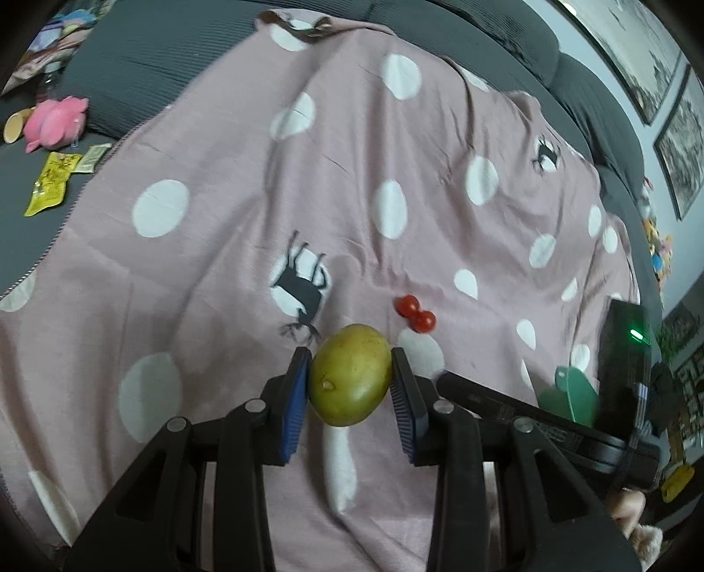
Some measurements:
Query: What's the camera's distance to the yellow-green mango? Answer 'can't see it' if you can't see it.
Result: 96 millimeters.
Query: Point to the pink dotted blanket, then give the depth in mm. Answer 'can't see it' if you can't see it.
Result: [264, 176], 260 millimeters
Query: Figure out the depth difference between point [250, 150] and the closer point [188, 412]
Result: 117 millimeters.
